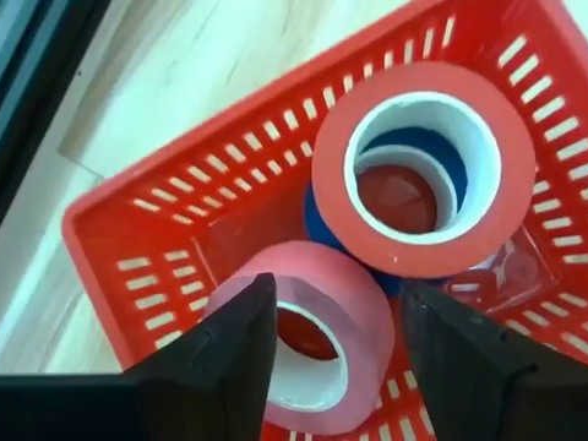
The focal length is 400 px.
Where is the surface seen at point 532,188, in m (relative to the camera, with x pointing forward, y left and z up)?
(0.110, -0.067, 0.009)

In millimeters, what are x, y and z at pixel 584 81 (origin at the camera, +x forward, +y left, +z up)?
(104, -78, 37)

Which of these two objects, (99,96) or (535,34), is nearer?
(535,34)

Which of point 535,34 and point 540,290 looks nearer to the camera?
point 535,34

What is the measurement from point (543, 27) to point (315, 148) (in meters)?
0.07

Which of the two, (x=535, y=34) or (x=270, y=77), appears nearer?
(x=535, y=34)

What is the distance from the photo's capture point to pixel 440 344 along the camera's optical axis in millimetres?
79

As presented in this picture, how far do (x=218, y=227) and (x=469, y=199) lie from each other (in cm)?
10.4

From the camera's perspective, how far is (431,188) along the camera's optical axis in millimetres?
156

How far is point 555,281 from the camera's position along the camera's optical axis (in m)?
0.15

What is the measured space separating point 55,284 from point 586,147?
0.22 m

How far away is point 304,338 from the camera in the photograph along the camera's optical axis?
0.16 metres

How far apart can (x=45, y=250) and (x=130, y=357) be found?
0.349 ft

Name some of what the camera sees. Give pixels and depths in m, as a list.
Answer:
- white core [480,159]: 0.117 m
- pink tape roll [319,270]: 0.116 m

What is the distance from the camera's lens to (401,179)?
162mm

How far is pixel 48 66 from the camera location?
0.617 ft

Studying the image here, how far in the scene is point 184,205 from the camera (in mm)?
153

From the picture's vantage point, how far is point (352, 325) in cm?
10.9
